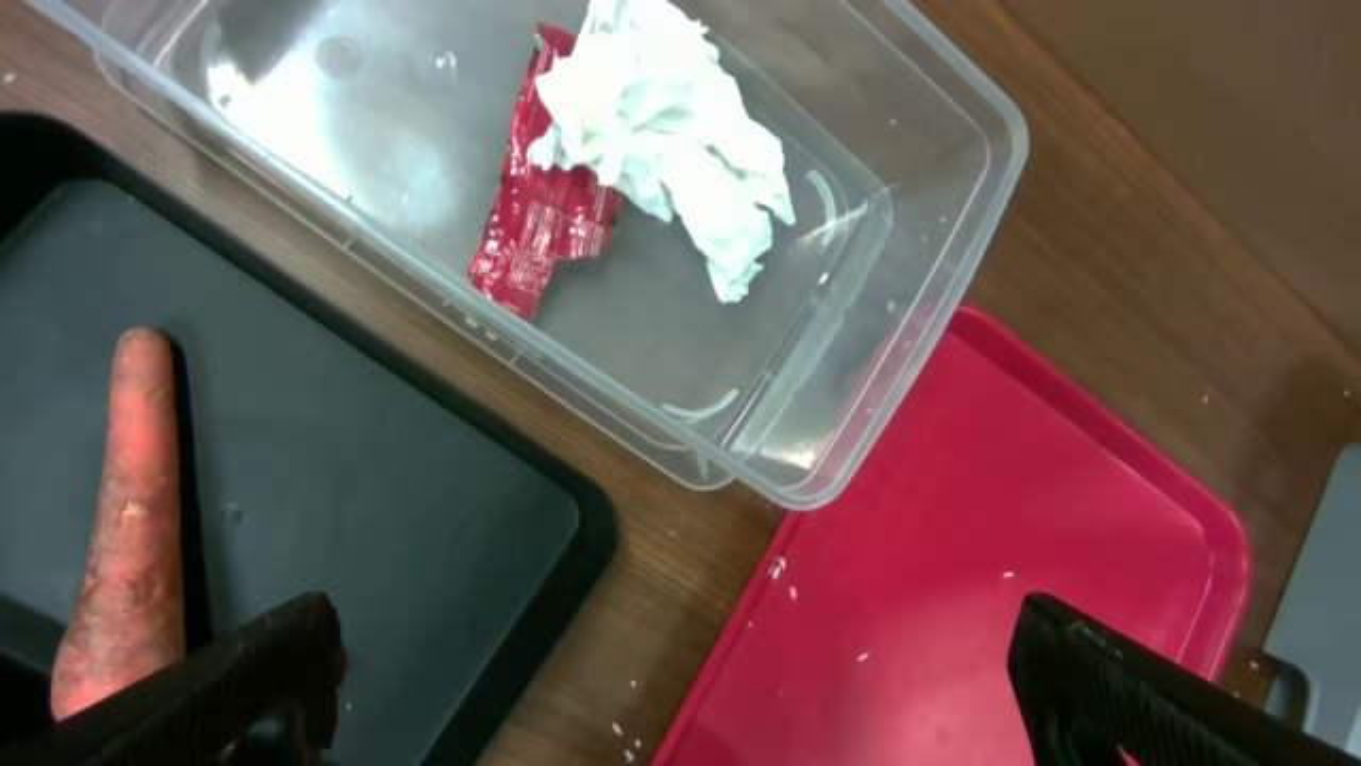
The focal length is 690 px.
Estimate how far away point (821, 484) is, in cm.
24.1
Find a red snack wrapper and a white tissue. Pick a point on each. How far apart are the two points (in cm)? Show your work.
Red snack wrapper: pixel (556, 209), depth ≈ 29.8 cm
White tissue: pixel (641, 94), depth ≈ 29.0 cm
Offset in the image plane ≈ 5.9 cm
Depth offset = 29.8 - 29.0 = 0.8 cm
Total distance = √(offset in the image plane² + depth offset²) = √(5.9² + 0.8²) = 6.0 cm
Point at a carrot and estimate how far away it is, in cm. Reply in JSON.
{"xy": [124, 630], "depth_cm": 24.0}
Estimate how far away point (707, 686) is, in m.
0.33
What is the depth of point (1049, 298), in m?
0.40
